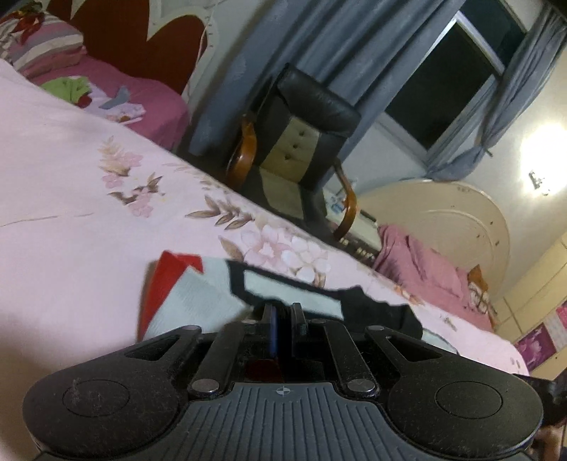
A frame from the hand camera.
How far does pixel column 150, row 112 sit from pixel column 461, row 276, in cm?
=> 235.5
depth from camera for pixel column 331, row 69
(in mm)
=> 1080
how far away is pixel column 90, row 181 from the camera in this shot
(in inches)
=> 7.2
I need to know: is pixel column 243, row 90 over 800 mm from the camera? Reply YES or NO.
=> YES
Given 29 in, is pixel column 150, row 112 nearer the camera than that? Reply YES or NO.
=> NO
